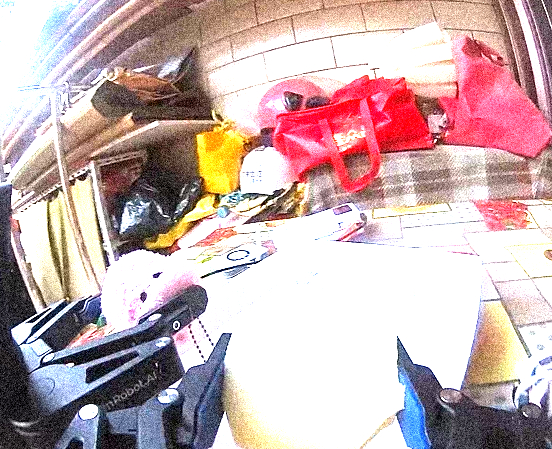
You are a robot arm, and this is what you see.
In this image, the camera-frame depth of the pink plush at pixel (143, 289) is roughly 15.4cm.
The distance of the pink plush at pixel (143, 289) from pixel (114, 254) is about 98.5cm.
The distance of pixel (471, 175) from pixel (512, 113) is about 20.4cm.
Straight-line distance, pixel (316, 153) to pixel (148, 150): 82.1cm.
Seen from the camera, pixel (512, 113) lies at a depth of 48.9cm.
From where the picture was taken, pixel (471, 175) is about 59.1cm away.
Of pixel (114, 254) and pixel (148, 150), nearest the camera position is pixel (114, 254).
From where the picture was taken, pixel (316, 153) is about 72.1cm away.
